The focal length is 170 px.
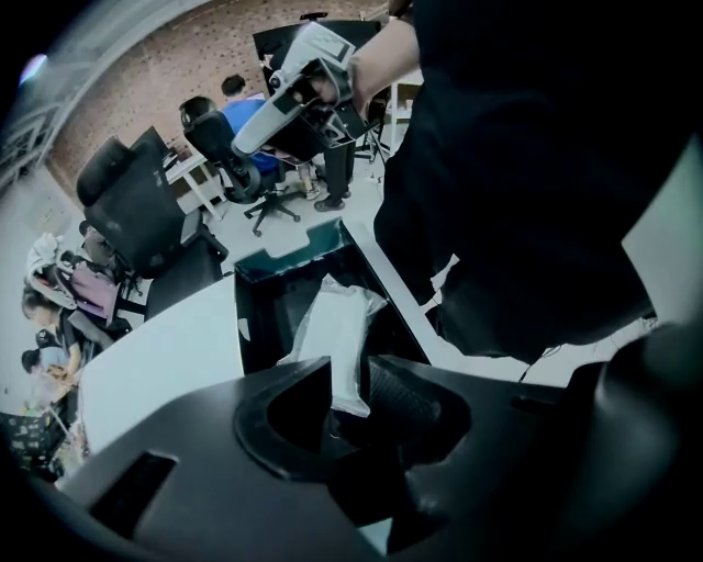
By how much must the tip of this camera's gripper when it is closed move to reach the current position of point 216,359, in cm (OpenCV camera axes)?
(-16.5, 4.2, 4.4)

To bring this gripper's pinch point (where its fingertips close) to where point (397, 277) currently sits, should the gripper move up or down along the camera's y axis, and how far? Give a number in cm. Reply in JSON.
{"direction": "up", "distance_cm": 5.6}

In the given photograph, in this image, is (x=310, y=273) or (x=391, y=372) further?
(x=310, y=273)

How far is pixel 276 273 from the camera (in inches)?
7.62

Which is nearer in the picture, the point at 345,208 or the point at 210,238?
the point at 210,238

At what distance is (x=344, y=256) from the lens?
0.657ft

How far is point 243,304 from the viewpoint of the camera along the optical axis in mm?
149

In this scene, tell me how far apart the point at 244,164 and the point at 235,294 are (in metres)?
1.156

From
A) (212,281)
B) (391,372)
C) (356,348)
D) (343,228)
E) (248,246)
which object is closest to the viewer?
(391,372)

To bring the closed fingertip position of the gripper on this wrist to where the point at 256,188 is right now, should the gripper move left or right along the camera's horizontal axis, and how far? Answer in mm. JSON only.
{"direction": "left", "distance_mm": 649}

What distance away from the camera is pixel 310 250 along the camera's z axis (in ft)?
0.619

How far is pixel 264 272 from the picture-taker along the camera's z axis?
0.185 meters

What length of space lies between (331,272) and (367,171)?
2045 millimetres

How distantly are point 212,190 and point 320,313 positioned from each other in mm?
2744

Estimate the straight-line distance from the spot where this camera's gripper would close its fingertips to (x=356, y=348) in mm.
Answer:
25

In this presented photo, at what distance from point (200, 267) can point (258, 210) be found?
46.40 inches

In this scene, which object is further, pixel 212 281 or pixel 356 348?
pixel 212 281

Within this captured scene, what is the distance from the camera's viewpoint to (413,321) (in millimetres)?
168

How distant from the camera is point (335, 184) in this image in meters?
1.258

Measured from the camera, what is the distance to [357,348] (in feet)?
0.441

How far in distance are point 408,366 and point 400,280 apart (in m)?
0.129

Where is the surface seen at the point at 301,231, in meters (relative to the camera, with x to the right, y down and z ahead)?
(-0.422, -0.420, 1.384)

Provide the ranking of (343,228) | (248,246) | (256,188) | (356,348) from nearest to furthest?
(356,348)
(343,228)
(256,188)
(248,246)

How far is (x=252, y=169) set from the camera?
85.7cm

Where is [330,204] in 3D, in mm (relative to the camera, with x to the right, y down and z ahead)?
(-179, -672, 1415)

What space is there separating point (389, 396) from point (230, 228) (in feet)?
6.738

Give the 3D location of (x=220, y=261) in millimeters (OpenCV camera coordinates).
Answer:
(-610, -81, 661)
